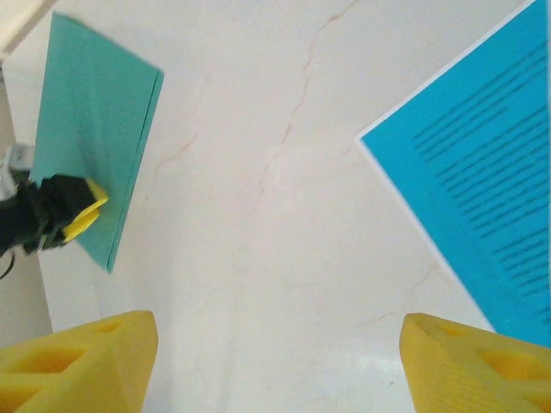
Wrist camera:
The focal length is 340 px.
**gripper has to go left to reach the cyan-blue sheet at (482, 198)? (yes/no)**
No

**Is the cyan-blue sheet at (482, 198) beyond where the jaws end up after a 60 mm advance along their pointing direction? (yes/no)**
Yes

